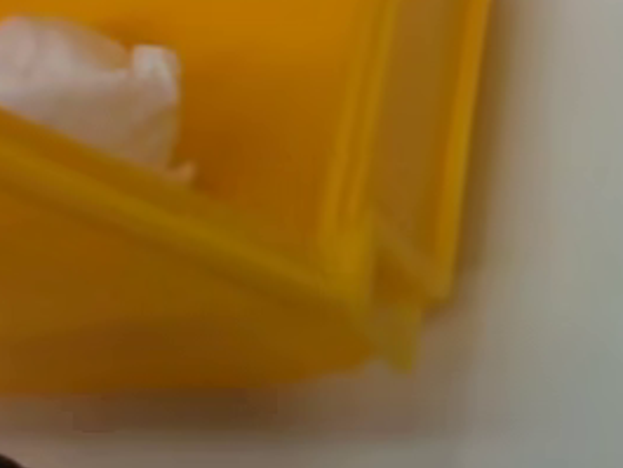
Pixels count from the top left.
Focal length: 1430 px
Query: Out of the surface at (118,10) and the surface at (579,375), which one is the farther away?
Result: The surface at (118,10).
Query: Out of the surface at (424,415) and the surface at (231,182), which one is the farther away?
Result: The surface at (231,182).
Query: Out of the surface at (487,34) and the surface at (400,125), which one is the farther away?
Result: The surface at (487,34).
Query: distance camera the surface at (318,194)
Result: ~0.300 m.
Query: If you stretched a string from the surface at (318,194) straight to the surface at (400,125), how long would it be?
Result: ~0.067 m.
